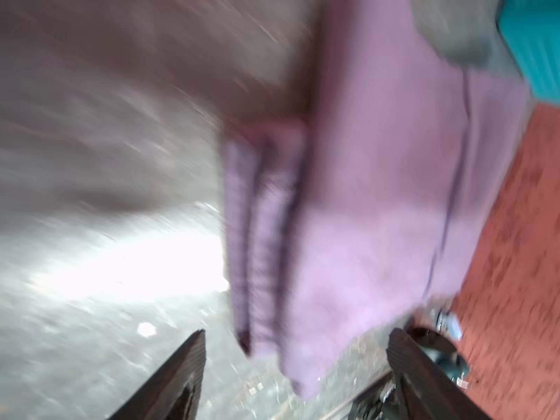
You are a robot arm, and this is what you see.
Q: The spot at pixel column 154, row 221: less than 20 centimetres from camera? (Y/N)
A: Y
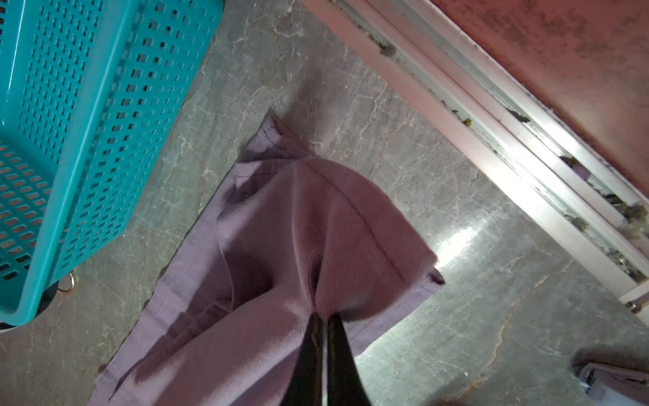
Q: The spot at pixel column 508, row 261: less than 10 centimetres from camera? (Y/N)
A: N
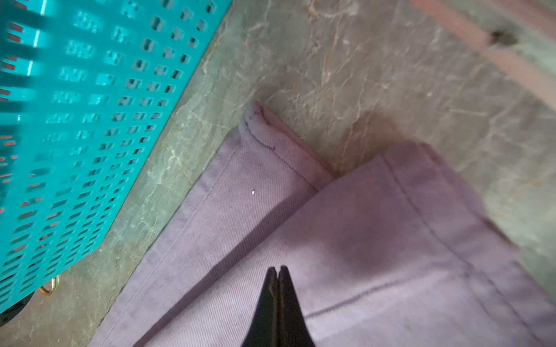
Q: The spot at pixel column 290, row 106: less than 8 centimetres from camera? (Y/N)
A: N
